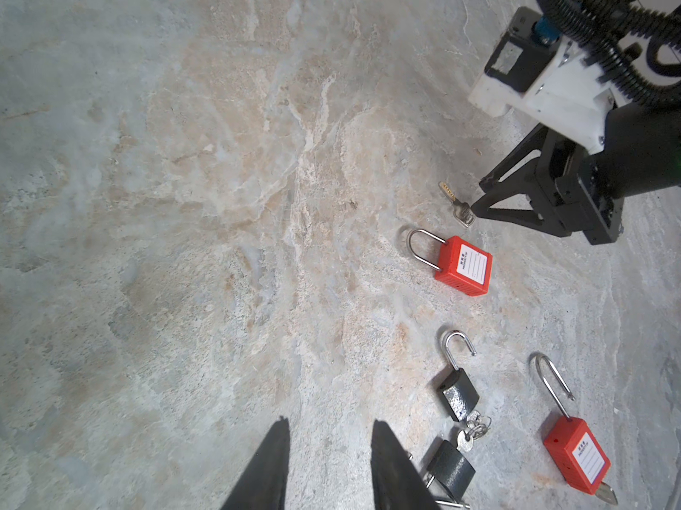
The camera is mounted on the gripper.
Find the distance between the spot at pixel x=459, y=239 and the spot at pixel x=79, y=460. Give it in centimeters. About 31.8cm apart.
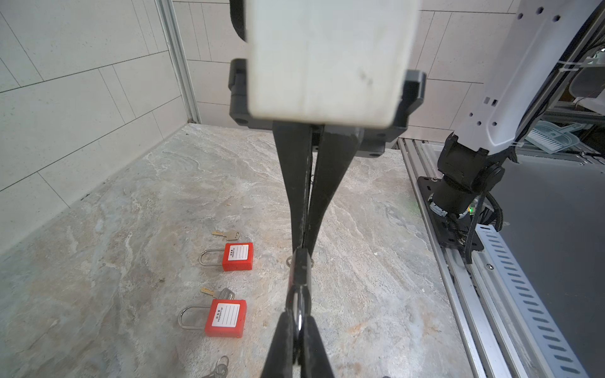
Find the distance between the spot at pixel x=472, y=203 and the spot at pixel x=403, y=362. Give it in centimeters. About 32.8cm apart.
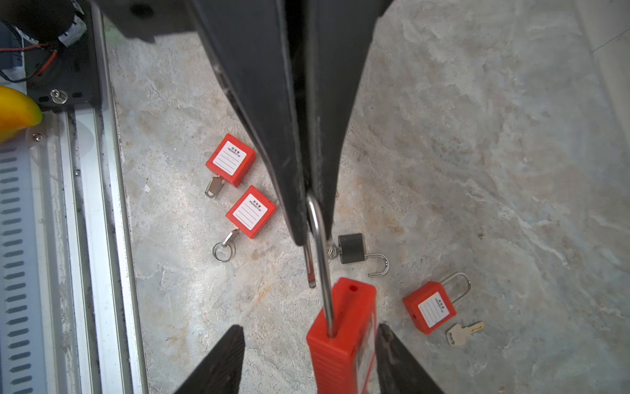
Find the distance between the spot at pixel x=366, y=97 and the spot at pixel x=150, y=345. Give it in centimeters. About 39.0cm apart.
